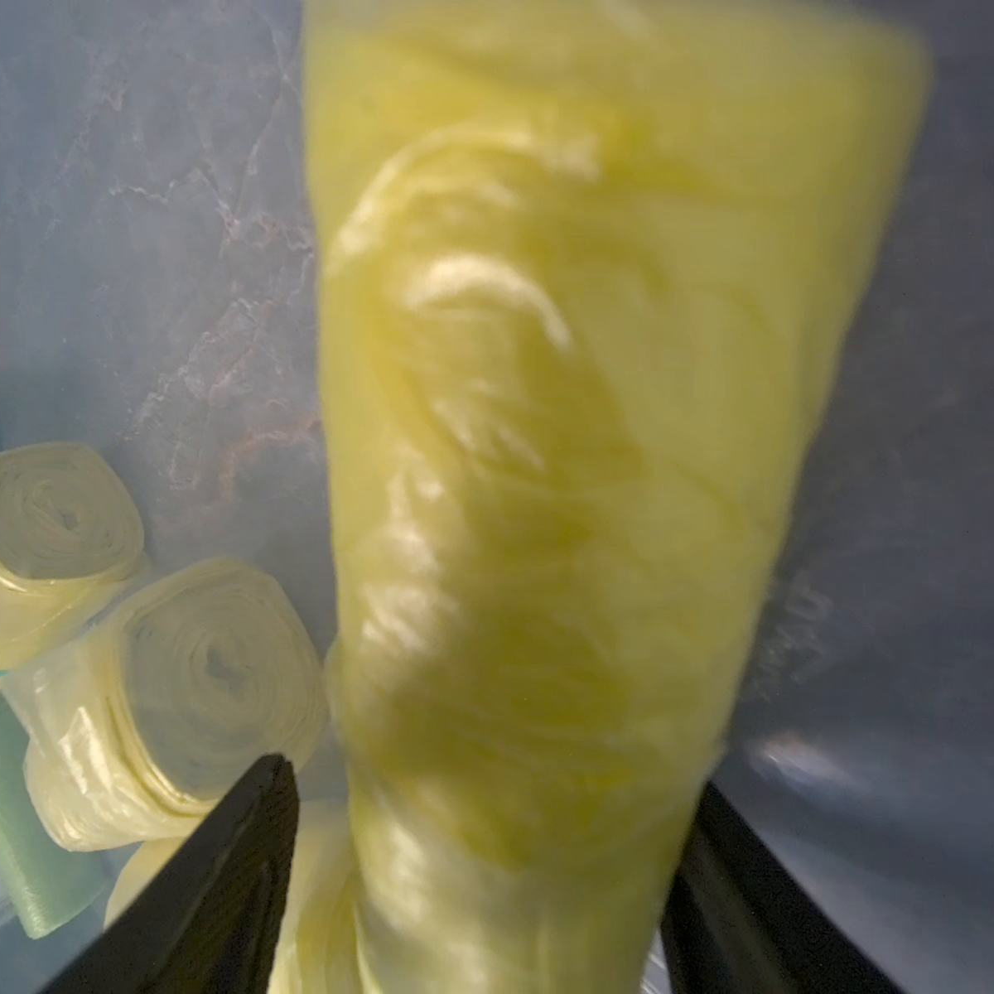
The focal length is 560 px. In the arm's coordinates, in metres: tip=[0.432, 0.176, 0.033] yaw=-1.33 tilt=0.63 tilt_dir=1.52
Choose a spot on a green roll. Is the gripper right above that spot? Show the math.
Green roll: pixel (55, 881)
Where the gripper would land: (544, 709)
Offset right in the image ≈ -0.332 m
Offset up in the image ≈ -0.263 m
Image right, in the arm's axes = (cos(yaw), sin(yaw)) = (cos(-1.33), sin(-1.33)) = (0.238, -0.971)
Image up, in the arm's axes = (-sin(yaw), cos(yaw)) = (0.971, 0.238)
Move = offset right × image right + offset up × image up = -0.332 × (0.238, -0.971) + (-0.263) × (0.971, 0.238) = (-0.334, 0.260) m
New position = tip + move = (0.432, 0.176) + (-0.334, 0.260) = (0.098, 0.436) m
Distance to move = √((-0.334)² + 0.260²) = 0.423 m
Lined up (within 0.02 m)? 0.423 ≥ 0.02, so no
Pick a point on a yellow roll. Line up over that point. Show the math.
Yellow roll: pixel (188, 688)
Where the gripper would land: (544, 709)
Offset right in the image ≈ -0.075 m
Offset up in the image ≈ -0.006 m (measured parallel to the ground, though from here the point appears above the landing spot)
Image right, in the arm's axes = (cos(yaw), sin(yaw)) = (cos(-1.33), sin(-1.33)) = (0.238, -0.971)
Image up, in the arm's axes = (-sin(yaw), cos(yaw)) = (0.971, 0.238)
Move = offset right × image right + offset up × image up = -0.075 × (0.238, -0.971) + (-0.006) × (0.971, 0.238) = (-0.024, 0.071) m
New position = tip + move = (0.432, 0.176) + (-0.024, 0.071) = (0.408, 0.247) m
Distance to move = √((-0.024)² + 0.071²) = 0.075 m
Lined up to begin with (within 0.02 m)? 0.075 ≥ 0.02, so no
